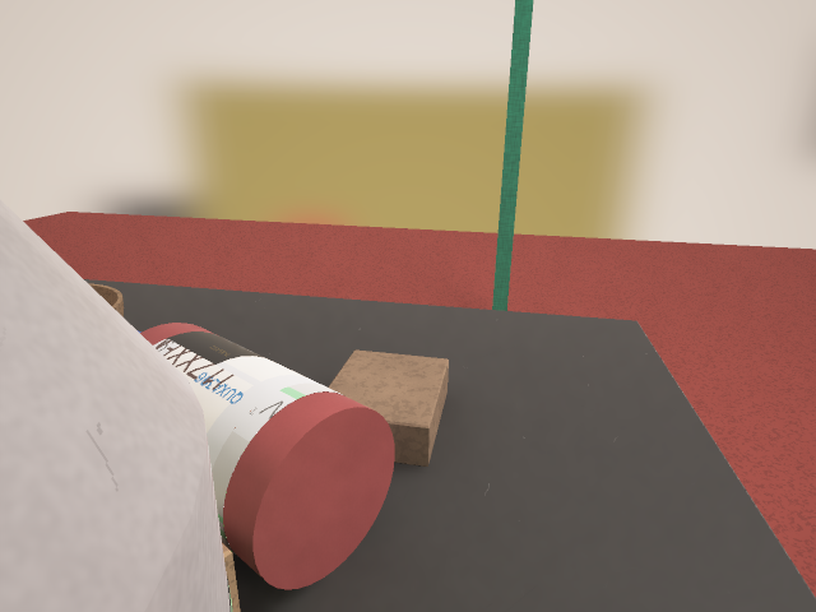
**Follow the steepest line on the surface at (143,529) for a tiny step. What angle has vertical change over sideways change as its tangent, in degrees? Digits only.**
59

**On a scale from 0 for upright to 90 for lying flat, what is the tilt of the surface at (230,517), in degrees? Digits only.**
10

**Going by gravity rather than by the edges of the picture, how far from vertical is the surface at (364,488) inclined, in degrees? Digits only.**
0

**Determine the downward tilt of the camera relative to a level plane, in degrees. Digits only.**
20

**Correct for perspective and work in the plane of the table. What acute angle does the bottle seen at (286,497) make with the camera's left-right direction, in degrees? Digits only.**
40

